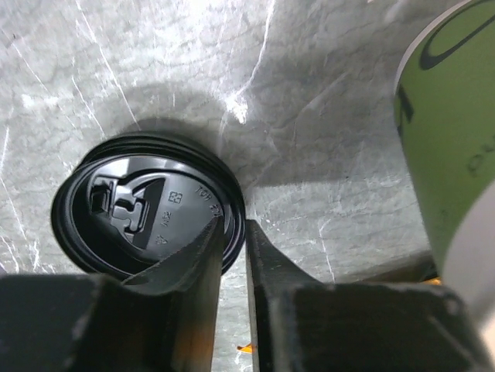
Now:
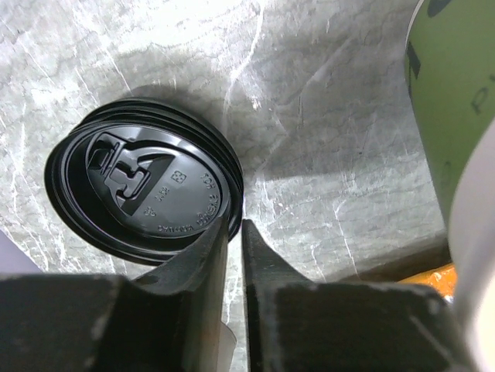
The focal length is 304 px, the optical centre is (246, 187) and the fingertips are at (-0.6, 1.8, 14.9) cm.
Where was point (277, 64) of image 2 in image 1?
[275, 91]
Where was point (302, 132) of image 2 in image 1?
[294, 154]
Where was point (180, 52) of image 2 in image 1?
[182, 71]
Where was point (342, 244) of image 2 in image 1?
[323, 260]
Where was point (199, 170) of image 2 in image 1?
[192, 185]
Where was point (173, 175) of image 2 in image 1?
[170, 197]
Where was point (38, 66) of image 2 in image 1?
[31, 71]
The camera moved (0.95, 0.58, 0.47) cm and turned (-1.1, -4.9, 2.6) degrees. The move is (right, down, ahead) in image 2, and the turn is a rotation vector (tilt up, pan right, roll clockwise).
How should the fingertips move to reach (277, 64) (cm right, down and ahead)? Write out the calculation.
Match in image 1: (275, 91)
Lens distortion: small
With the camera's turn undone = (275, 91) rotated by (1.1, 4.9, -2.6) degrees = (297, 82)
Parallax in x = 297 - 277 = 20 px
Pixels from centre = 297 - 246 = 51 px
Depth = (focal length * move right - pixels from centre * move ahead) / parallax = (304 * 0.95 - 51 * 0.47) / 20 = (288.8 - 23.97) / 20 = 264.83 / 20 = 13.2 cm
Right of the camera = (x - centre x) * depth / focal length = (277 - 246) * 13.2 / 304 = 1.3 cm
Down from the camera = (y - centre y) * depth / focal length = (64 - 187) * 13.2 / 304 = -5.3 cm
Offset = (right, down, depth) - fingertips = (1.3, -5.3, 13.2) - (-0.6, 1.8, 14.9) = (1.9, -7.1, -1.7) cm
Between the fingers? no
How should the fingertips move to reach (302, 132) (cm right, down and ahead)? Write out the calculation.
Match in image 1: (294, 154)
Lens distortion: small
With the camera's turn undone = (294, 154) rotated by (1.1, 4.9, -2.6) degrees = (319, 145)
Parallax in x = 319 - 302 = 17 px
Pixels from centre = 319 - 246 = 73 px
Depth = (focal length * move right - pixels from centre * move ahead) / parallax = (304 * 0.95 - 73 * 0.47) / 17 = (288.8 - 34.31) / 17 = 254.49 / 17 = 15.0 cm
Right of the camera = (x - centre x) * depth / focal length = (302 - 246) * 15.0 / 304 = 2.8 cm
Down from the camera = (y - centre y) * depth / focal length = (132 - 187) * 15.0 / 304 = -2.7 cm
Offset = (right, down, depth) - fingertips = (2.8, -2.7, 15.0) - (-0.6, 1.8, 14.9) = (3.4, -4.5, 0.1) cm
Between the fingers? no
